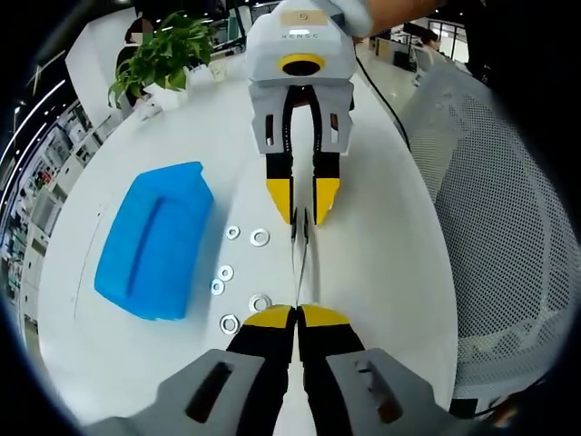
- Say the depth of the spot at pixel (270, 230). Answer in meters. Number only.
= 0.193
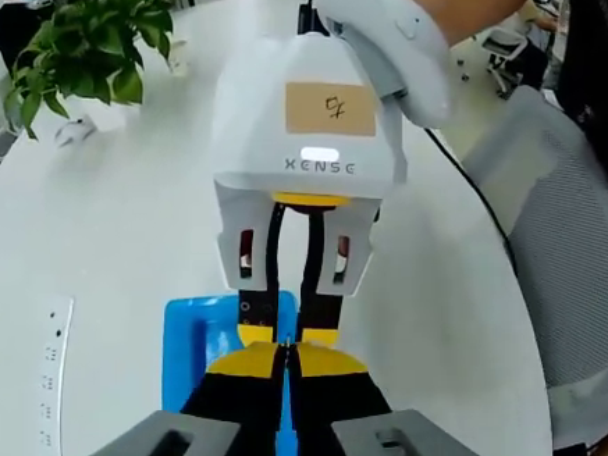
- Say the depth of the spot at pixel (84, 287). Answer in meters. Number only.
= 0.312
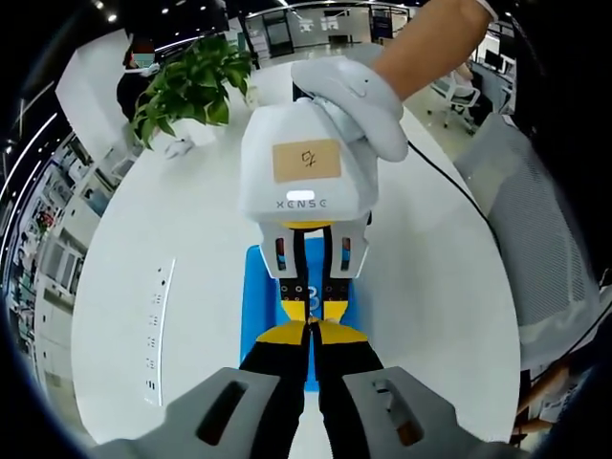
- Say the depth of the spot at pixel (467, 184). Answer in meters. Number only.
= 0.329
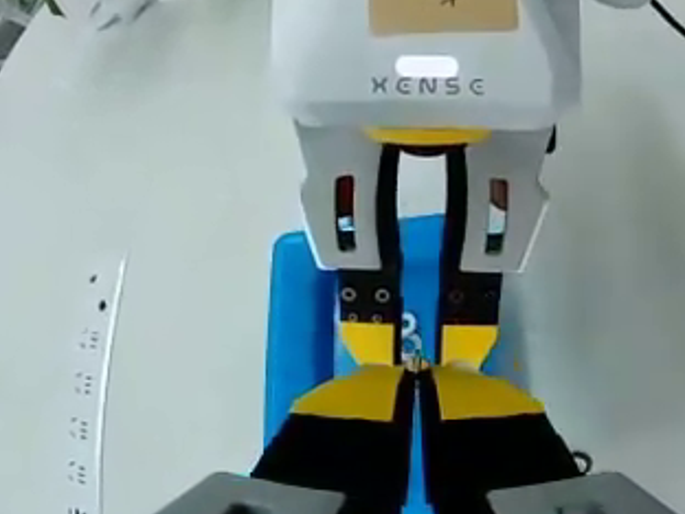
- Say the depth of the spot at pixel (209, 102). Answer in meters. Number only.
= 0.442
